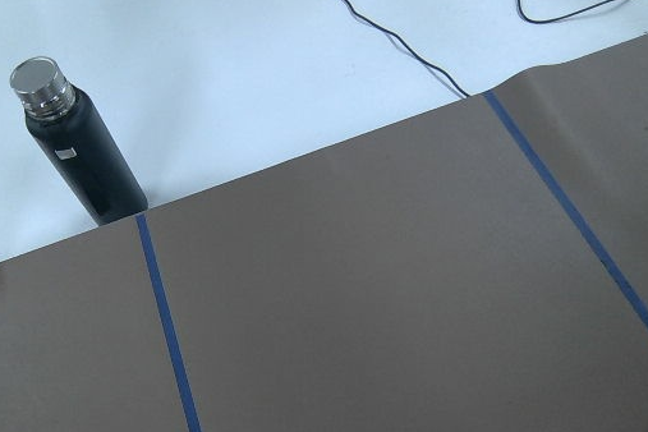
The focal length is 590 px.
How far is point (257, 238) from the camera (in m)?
0.600
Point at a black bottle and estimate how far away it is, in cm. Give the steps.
Position in the image: (61, 119)
Endpoints: (48, 156), (103, 125)
Size in pixels = √((103 - 48)² + (156 - 125)²) = 63 px
True size ≈ 6.5 cm
Distance = focal length · true size / size in pixels = 590 · 6.5 / 63 = 60.9 cm
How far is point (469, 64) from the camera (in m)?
0.817
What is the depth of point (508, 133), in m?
0.623
